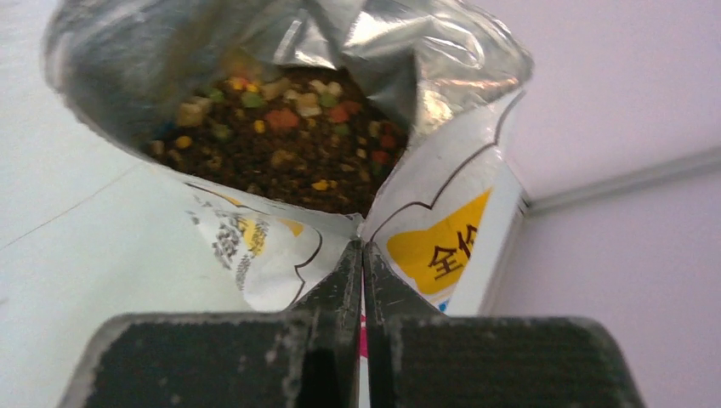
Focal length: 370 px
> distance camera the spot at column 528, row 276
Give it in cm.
64.1 cm.
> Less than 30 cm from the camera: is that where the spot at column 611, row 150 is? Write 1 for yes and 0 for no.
0
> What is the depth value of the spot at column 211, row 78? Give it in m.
Approximately 0.240 m.
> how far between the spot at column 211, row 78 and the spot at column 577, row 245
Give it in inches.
~24.6 in
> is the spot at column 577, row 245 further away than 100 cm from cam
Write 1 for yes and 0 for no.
0
